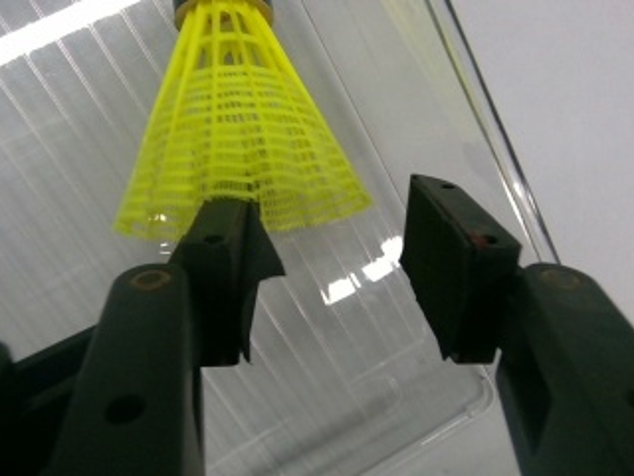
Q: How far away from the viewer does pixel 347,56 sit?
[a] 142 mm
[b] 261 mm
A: [a] 142 mm
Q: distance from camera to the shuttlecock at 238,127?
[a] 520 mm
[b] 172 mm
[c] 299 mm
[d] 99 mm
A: [d] 99 mm
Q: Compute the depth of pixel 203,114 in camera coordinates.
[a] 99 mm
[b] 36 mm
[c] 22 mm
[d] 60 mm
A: [a] 99 mm
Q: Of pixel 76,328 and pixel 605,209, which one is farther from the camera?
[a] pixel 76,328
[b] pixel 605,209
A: [b] pixel 605,209
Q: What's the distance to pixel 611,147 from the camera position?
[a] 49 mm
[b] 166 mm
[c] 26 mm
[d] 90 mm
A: [b] 166 mm
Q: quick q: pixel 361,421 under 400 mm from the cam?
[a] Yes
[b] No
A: [a] Yes
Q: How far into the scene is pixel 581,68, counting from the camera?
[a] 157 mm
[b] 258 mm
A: [a] 157 mm
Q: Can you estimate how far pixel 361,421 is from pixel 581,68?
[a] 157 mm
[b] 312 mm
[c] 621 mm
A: [a] 157 mm
